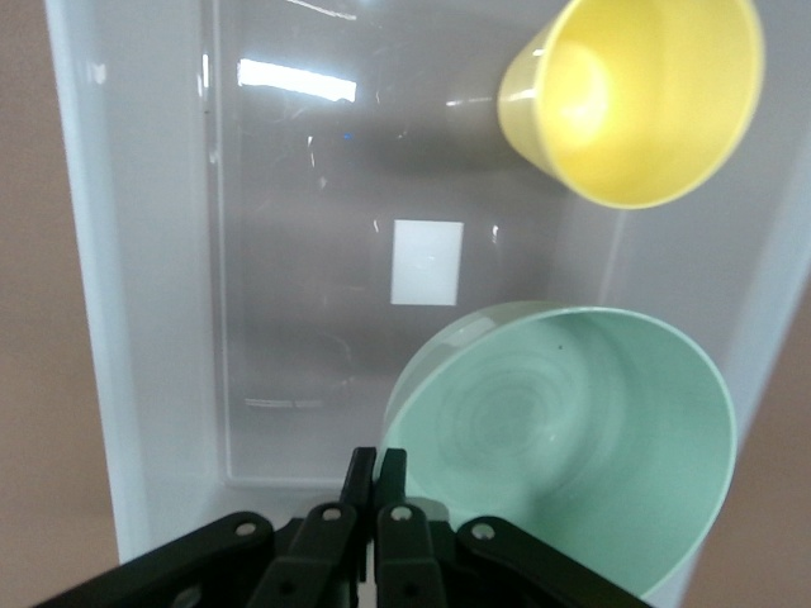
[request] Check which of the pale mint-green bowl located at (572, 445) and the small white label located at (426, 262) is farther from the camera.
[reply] the small white label
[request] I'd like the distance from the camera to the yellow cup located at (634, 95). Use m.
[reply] 0.221 meters
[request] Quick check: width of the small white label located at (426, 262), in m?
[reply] 0.036 meters
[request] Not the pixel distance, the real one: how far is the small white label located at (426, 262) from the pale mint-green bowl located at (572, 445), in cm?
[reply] 11.6 centimeters
